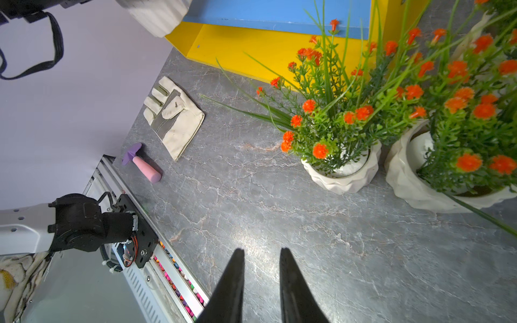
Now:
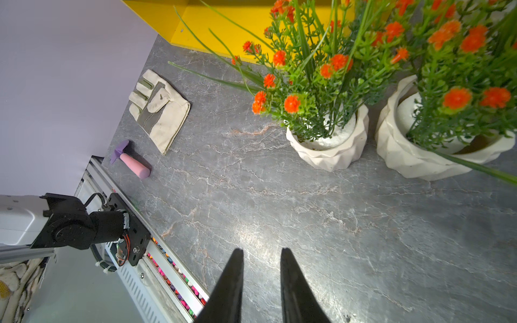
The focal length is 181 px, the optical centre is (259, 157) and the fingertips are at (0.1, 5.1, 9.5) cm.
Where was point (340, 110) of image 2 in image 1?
[356, 146]
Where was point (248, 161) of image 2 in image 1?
[259, 175]
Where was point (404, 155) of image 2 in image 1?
[414, 190]
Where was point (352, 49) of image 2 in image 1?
[372, 95]
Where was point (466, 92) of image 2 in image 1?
[477, 159]
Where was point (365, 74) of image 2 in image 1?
[384, 121]
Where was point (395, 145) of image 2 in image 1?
[406, 180]
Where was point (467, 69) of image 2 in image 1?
[478, 128]
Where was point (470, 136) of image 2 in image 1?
[477, 185]
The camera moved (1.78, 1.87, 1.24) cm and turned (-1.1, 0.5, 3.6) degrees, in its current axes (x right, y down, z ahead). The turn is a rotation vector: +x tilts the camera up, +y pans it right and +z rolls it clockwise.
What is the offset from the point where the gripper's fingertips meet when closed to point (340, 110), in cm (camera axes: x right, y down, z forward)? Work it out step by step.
Same point in image 1: (356, 146)
Lens distortion: small, but non-square pixels can throw off triangulation
Depth by eye ≈ 14.8 cm
Right of the camera ≈ 6.6 cm
Down from the camera ≈ -3.6 cm
From the fingertips = (right, down, depth) - fingertips = (6.6, -3.6, 14.8) - (0.1, 5.1, 9.5) = (6.5, -8.7, 5.3) cm
Would the fingertips close on that exact spot? no
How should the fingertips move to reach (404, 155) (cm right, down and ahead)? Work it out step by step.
Same point in image 1: (414, 190)
Lens distortion: small, but non-square pixels can throw off triangulation
Depth by eye ≈ 16.4 cm
Right of the camera = (x - centre x) * depth / focal length = (404 - 259) * 16.4 / 181 = 13.1 cm
Down from the camera = (y - centre y) * depth / focal length = (155 - 157) * 16.4 / 181 = -0.2 cm
From the fingertips = (right, down, depth) - fingertips = (13.1, -0.2, 16.4) - (0.1, 5.1, 9.5) = (13.0, -5.3, 6.9) cm
Would the fingertips close on that exact spot? no
